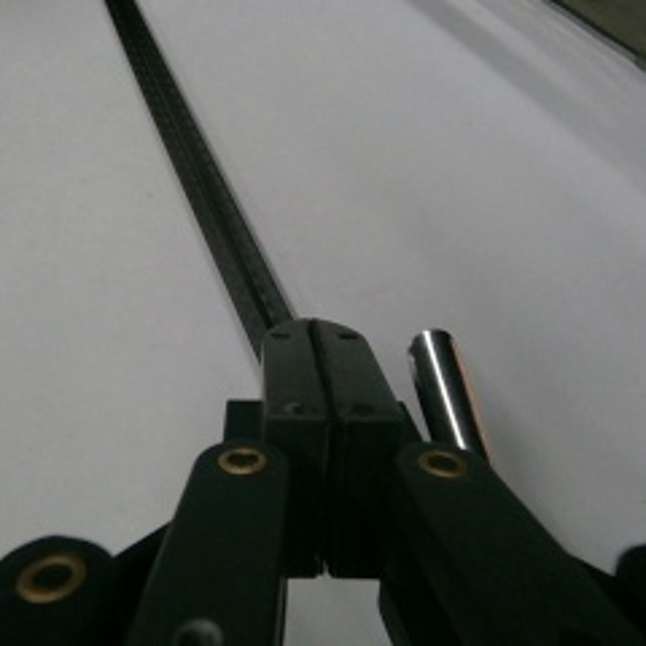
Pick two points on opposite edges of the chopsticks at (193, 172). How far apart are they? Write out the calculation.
True size ≈ 1.2 cm
Edges: (178, 180), (216, 161)
Apparent size = √((216 − 178)² + (180 − 161)²) = 42 px
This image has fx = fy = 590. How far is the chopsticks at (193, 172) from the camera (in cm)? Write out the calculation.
Depth = focal length × true size ÷ apparent size = 590 × 1.2 ÷ 42 = 16.9 cm
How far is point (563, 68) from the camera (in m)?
0.167
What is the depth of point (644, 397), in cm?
12.8
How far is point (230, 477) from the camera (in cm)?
6.6
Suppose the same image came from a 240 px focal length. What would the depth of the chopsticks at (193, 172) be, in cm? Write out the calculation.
Depth = focal length × true size ÷ apparent size = 240 × 1.2 ÷ 42 = 6.9 cm
